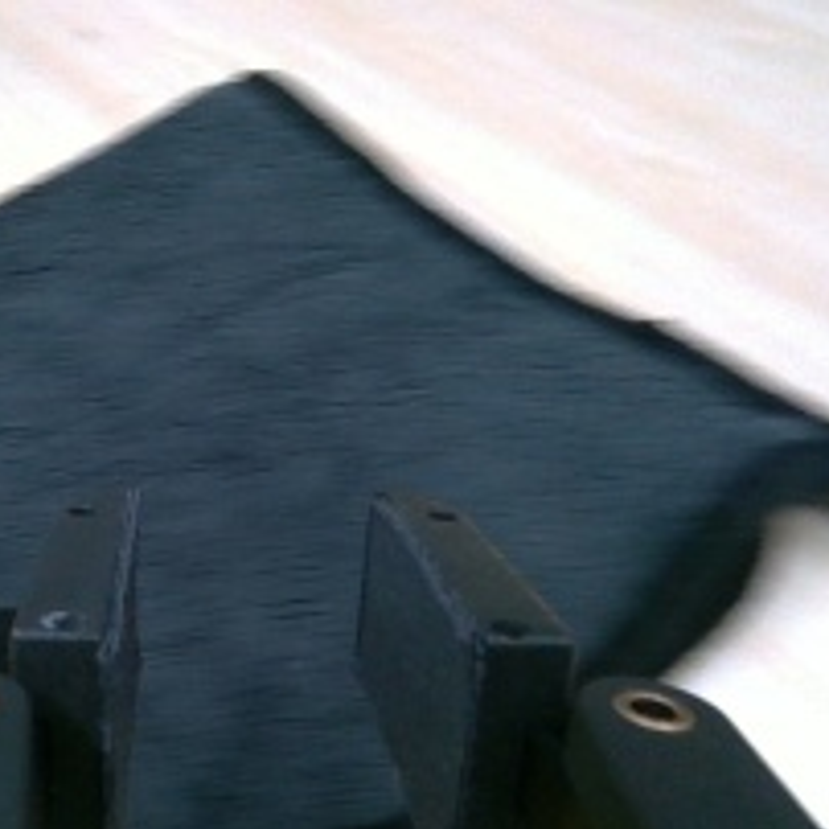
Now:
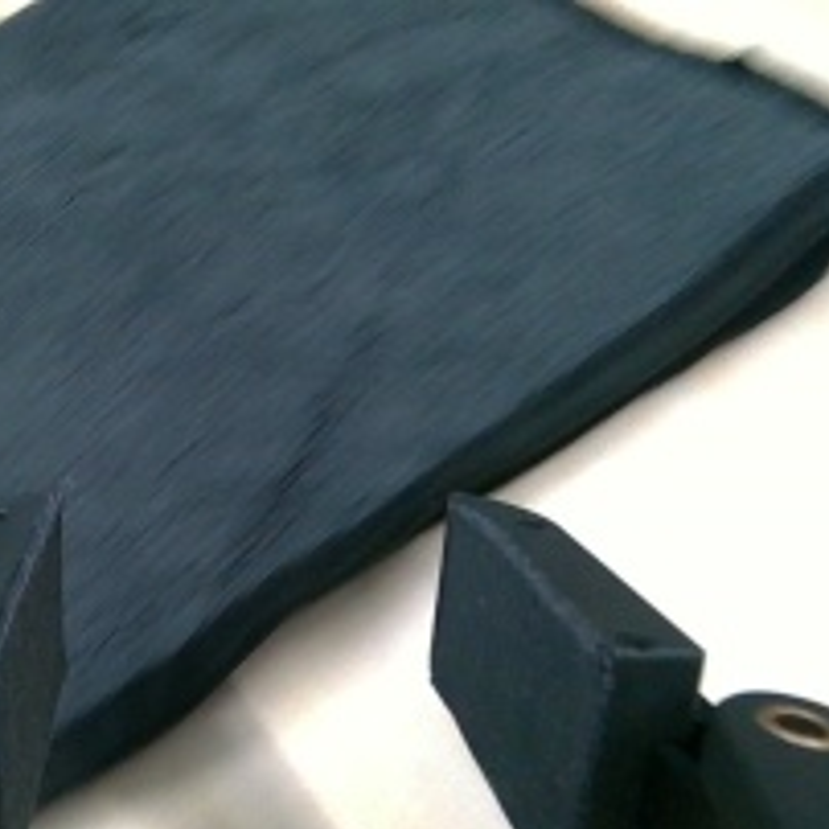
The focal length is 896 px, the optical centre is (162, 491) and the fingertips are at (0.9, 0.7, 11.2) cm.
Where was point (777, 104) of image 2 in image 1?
[700, 375]
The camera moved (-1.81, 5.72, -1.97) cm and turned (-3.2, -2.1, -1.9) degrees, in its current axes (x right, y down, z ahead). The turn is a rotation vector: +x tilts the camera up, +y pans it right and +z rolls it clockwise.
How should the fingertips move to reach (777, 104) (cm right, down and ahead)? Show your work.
Same point in image 1: (700, 375)
Lens distortion: small
With the camera's turn undone = (700, 375) rotated by (3.2, 2.1, 1.9) degrees = (755, 339)
Disparity in y = 339 - 104 = 235 px
Pixels from centre = 339 - 491 = -152 px
Depth = (focal length * move down - pixels from centre * move ahead) / disparity = (896 * 5.72 - (-152) * (-1.97)) / 235 = (5125.12 - 299.44) / 235 = 4825.68 / 235 = 20.5 cm
Right of the camera ~ 14.2 cm
Down from the camera ~ -9.0 cm
Offset = (right, down, depth) - fingertips = (14.2, -9.0, 20.5) - (0.9, 0.7, 11.2) = (13.3, -9.7, 9.3) cm
Between the fingers? no
